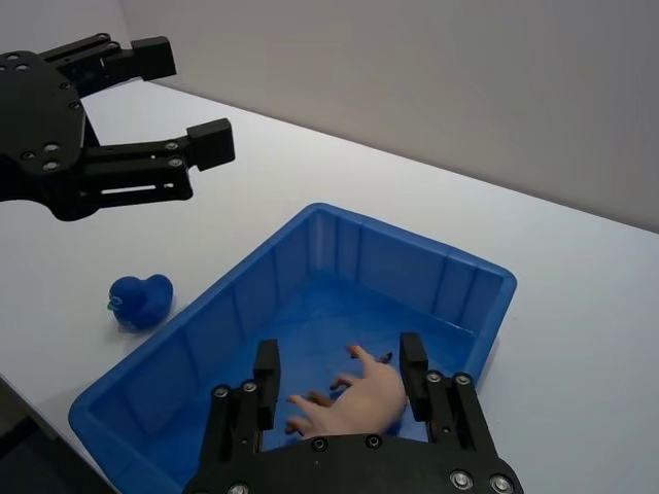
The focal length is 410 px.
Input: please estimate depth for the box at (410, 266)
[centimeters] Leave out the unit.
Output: 33.0
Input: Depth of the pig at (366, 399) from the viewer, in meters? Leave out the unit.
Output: 0.260
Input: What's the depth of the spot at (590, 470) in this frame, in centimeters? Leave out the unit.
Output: 25.9
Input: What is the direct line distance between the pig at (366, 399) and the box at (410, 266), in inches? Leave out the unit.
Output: 4.6
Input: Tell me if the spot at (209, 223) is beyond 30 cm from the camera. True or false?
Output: True
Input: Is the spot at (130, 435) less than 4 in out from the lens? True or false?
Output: False
